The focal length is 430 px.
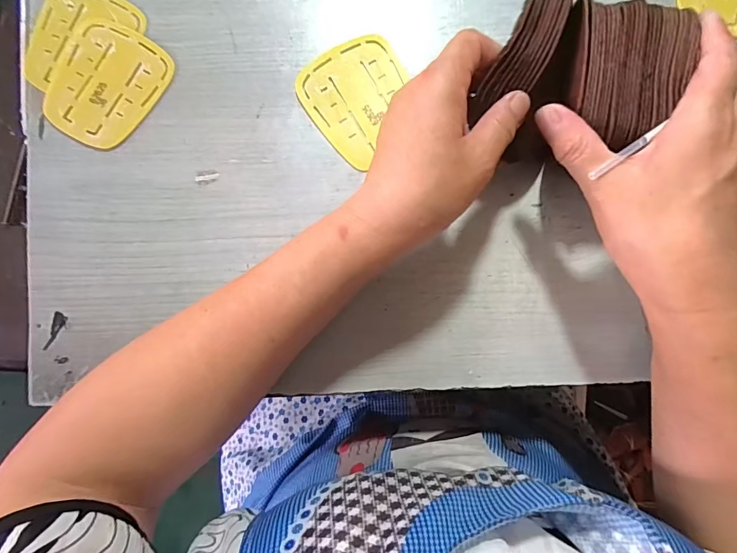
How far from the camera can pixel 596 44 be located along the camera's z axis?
0.23 metres

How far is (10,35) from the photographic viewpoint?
0.982ft

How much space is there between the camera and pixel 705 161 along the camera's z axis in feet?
0.67

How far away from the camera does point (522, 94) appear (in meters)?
0.24

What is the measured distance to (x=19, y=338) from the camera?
28.7 cm

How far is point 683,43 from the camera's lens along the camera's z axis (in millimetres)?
228

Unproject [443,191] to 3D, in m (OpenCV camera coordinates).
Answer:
(0.039, -0.044, 0.217)

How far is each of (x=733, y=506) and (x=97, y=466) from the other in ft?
1.10

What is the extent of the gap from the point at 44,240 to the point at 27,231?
13 mm

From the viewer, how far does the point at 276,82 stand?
0.983ft

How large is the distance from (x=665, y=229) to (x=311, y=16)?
266mm

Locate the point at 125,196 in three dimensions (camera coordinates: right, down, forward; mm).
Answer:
(-167, -55, 295)

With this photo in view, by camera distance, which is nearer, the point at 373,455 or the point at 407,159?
the point at 407,159

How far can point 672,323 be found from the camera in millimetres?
220

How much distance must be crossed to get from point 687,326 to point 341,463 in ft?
0.81

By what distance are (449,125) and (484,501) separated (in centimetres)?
19.8

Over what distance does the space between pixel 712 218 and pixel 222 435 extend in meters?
0.28

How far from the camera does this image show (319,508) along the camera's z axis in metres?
0.22

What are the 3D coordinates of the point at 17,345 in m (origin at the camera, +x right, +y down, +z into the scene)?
(-0.234, 0.046, 0.288)

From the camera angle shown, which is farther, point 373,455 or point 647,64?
point 373,455

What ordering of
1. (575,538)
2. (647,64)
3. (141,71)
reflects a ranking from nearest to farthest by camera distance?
1. (575,538)
2. (647,64)
3. (141,71)

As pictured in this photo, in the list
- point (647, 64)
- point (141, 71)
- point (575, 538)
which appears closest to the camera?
point (575, 538)
